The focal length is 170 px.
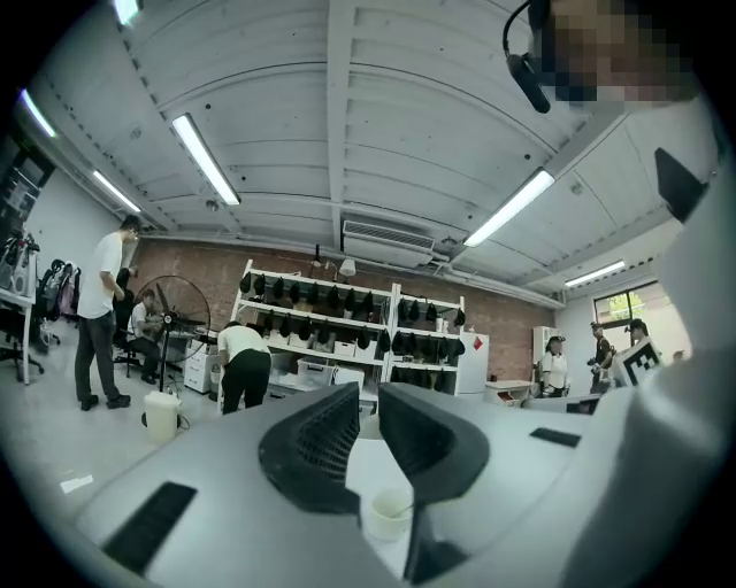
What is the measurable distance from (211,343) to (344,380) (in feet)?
8.310

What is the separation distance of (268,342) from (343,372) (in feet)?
3.611

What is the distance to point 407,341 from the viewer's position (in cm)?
233.3

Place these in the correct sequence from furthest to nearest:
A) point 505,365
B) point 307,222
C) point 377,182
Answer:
point 505,365 → point 307,222 → point 377,182

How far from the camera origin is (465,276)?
319.0 cm

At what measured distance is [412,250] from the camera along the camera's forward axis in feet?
9.376

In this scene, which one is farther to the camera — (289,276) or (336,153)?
(289,276)

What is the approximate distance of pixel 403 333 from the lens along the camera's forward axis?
237.6 centimetres

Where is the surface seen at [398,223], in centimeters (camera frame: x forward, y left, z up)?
(273.6, -44.8, 125.1)

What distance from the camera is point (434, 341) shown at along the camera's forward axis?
2412 millimetres

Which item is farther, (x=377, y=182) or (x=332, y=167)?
(x=377, y=182)

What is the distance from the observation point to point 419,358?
2.567 metres

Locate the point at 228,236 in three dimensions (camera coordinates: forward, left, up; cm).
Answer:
(317.2, 323.8, 142.3)

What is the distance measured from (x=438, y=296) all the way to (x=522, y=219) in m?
2.097

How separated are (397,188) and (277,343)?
2.621 meters

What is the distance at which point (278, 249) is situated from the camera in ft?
10.949

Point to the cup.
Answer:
(390, 513)

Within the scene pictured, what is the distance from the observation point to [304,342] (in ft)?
7.202
